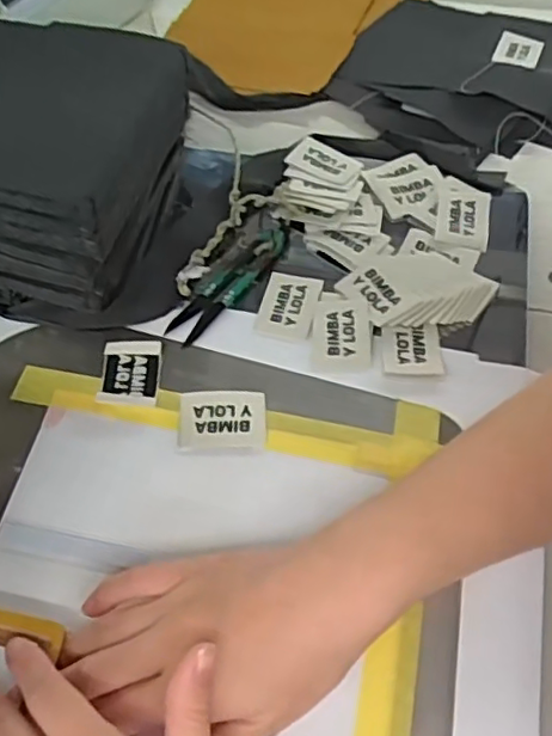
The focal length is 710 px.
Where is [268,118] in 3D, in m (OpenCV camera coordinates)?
(-0.007, -0.200, 0.569)

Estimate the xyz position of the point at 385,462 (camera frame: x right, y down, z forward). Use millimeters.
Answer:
(59, 52, 392)

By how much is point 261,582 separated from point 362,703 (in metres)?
0.079

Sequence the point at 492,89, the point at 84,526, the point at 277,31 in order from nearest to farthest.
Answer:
1. the point at 84,526
2. the point at 492,89
3. the point at 277,31

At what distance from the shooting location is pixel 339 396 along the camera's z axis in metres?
0.418

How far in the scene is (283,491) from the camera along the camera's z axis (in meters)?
0.383

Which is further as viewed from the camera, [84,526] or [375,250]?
[375,250]

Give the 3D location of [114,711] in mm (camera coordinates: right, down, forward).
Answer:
(-70, 147, 302)

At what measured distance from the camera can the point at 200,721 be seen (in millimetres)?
276

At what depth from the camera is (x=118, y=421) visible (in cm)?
40.3

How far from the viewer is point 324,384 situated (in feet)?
1.378

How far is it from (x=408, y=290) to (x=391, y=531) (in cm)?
17.7

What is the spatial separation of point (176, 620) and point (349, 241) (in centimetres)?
27.0

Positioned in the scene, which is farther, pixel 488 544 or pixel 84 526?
pixel 84 526

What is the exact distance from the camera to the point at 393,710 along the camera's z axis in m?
0.328

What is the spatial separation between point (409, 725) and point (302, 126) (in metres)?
0.432

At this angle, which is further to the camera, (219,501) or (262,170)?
(262,170)

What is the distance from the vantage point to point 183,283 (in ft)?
1.455

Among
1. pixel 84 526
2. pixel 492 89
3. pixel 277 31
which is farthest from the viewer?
pixel 277 31

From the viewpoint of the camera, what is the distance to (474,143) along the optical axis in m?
0.549

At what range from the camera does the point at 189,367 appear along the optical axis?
0.423 meters

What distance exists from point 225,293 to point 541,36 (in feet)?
1.315

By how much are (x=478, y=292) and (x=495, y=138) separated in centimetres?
17.3
